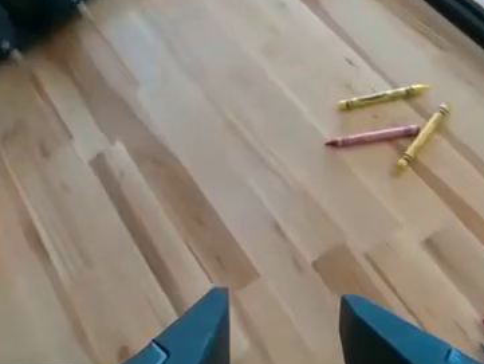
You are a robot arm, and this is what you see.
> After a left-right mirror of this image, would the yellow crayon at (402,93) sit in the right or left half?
Left
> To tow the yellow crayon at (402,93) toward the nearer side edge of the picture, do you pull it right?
Yes
